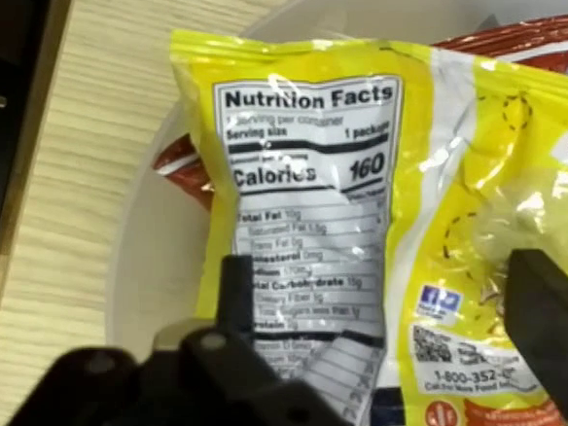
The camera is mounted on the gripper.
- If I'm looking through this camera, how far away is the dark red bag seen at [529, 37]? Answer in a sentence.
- The distance between the lens and the dark red bag seen at [529, 37] is 18.1 centimetres.
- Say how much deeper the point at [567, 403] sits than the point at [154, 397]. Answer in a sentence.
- The difference in camera distance, the point at [567, 403] minus the point at [154, 397], is 2.3 centimetres.
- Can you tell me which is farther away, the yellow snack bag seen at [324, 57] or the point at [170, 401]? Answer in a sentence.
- Out of the yellow snack bag seen at [324, 57] and the point at [170, 401], the one further from the camera is the yellow snack bag seen at [324, 57].
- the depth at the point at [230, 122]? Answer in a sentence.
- The point at [230, 122] sits 16.3 centimetres from the camera.
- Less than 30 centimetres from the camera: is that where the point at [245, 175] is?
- Yes.
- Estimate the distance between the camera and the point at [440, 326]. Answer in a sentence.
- The point at [440, 326] has a depth from the camera of 17.5 centimetres.
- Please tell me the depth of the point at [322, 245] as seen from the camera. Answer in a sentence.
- The estimated depth of the point at [322, 245] from the camera is 16.9 centimetres.
